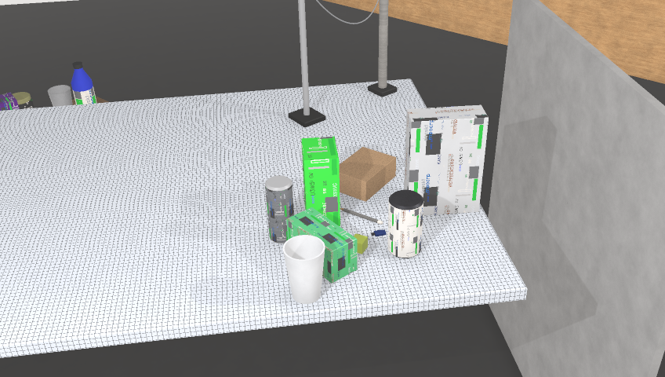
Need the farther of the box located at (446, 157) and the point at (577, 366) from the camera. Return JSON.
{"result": "point at (577, 366)"}

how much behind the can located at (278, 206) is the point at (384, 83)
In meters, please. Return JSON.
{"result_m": 0.62}

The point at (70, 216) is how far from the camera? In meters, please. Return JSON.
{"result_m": 1.55}

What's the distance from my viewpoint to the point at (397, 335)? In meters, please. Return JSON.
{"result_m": 2.40}

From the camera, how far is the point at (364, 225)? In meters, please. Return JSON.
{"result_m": 1.50}

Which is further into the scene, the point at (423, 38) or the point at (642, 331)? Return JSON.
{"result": "point at (423, 38)"}

